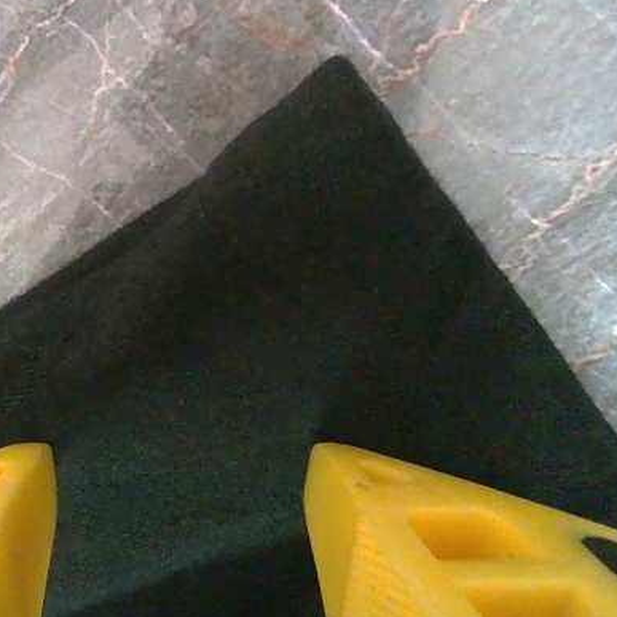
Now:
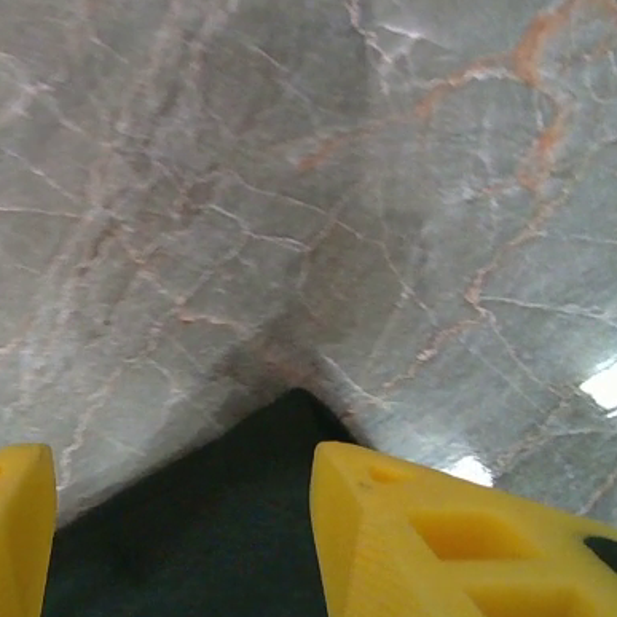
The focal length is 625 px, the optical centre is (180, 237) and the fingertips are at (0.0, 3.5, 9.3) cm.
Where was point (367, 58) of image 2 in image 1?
out of view
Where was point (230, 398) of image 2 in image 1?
[186, 79]
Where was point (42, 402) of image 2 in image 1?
out of view
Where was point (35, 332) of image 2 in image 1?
out of view
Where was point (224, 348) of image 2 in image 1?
out of view
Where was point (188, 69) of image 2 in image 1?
out of view
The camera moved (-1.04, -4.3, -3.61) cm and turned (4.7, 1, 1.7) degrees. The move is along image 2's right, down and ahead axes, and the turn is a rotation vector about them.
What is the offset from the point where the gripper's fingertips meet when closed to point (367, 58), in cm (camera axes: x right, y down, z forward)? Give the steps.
In image 1: out of view, so can't triangulate
Estimated depth: about 9.7 cm
Right of the camera = (x - centre x) * depth / focal length = (367 - 180) * 9.7 / 625 = 2.9 cm
Down from the camera = (y - centre y) * depth / focal length = (58 - 237) * 9.7 / 625 = -2.8 cm
From the fingertips = (right, down, depth) - fingertips = (2.9, -2.8, 9.7) - (0.0, 3.5, 9.3) = (2.9, -6.3, 0.4) cm
Between the fingers? no
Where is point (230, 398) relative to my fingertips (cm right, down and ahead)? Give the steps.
In image 1: (186, 79)
Lens distortion: small
Corrected for the turn = (186, 79) rotated by (-4.7, -1, -1.7) degrees = (171, 133)
Disparity in y = 133 - 398 = -265 px
Pixels from centre = 133 - 237 = -104 px
Depth = (focal length * move down - pixels from centre * move ahead) / disparity = (625 * (-4.3) - (-104) * (-3.61)) / (-265) = (-2687.5 - 375.44) / (-265) = -3062.94 / (-265) = 11.6 cm
Right of the camera = (x - centre x) * depth / focal length = (230 - 180) * 11.6 / 625 = 0.9 cm
Down from the camera = (y - centre y) * depth / focal length = (398 - 237) * 11.6 / 625 = 3.0 cm
From the fingertips = (right, down, depth) - fingertips = (0.9, 3.0, 11.6) - (0.0, 3.5, 9.3) = (0.9, -0.5, 2.3) cm
Between the fingers? no
